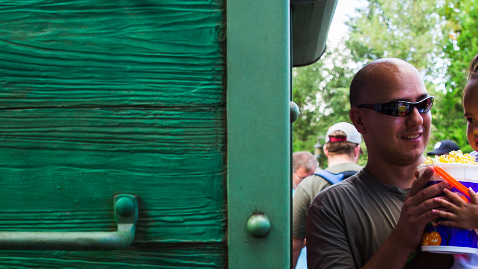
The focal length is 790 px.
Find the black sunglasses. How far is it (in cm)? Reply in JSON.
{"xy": [401, 107], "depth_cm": 155.7}
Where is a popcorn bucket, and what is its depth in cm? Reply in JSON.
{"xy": [449, 232], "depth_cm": 143.6}
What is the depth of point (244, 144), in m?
0.90
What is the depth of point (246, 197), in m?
0.90
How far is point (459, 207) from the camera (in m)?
1.38
